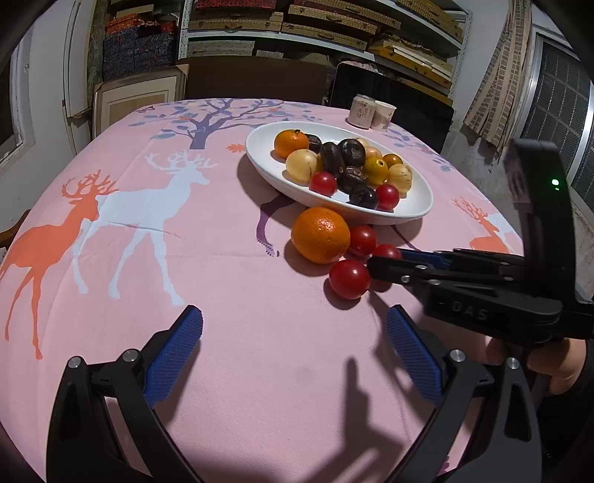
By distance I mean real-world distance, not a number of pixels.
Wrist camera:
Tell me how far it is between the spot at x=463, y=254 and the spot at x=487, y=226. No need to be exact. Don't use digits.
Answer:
Two hundred seventy-nine millimetres.
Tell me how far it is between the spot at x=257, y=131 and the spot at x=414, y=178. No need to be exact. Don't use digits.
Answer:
Two hundred forty millimetres.
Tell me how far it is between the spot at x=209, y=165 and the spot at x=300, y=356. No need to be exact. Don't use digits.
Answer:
Two hundred forty-seven millimetres.
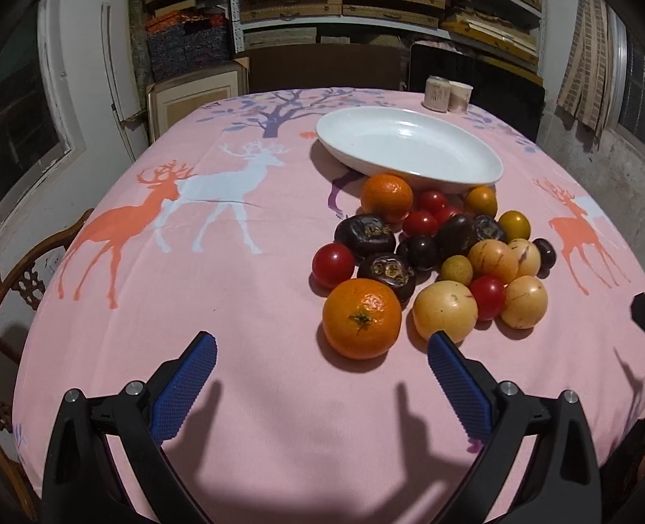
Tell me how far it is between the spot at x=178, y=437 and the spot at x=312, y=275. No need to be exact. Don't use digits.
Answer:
One hundred forty-four millimetres.
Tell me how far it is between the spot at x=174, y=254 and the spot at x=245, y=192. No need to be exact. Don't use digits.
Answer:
One hundred four millimetres.
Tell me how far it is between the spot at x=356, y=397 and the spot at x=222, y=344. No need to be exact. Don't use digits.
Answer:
Eighty-eight millimetres.
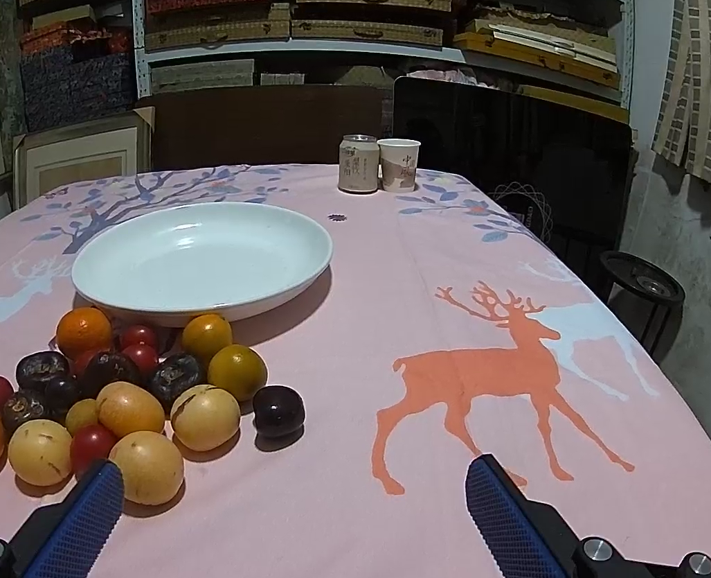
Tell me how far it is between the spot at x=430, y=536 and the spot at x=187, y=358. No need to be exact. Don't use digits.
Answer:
One hundred eighty-seven millimetres.
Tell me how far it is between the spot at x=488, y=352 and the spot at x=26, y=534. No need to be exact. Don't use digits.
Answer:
Three hundred twenty-six millimetres.
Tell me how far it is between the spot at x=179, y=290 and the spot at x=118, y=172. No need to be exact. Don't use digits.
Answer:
One thousand three hundred two millimetres.
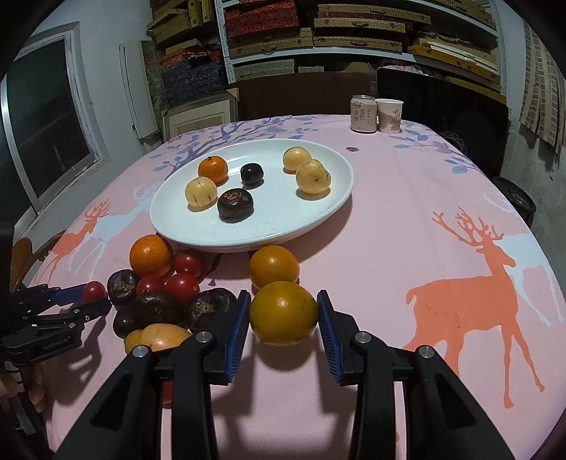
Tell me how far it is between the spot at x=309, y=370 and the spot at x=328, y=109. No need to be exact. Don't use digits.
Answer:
One thousand three hundred sixty-four millimetres.
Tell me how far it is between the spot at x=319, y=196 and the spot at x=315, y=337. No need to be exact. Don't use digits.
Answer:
One hundred sixty-three millimetres.
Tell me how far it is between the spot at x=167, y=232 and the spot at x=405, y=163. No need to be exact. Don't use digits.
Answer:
Three hundred sixty-seven millimetres.
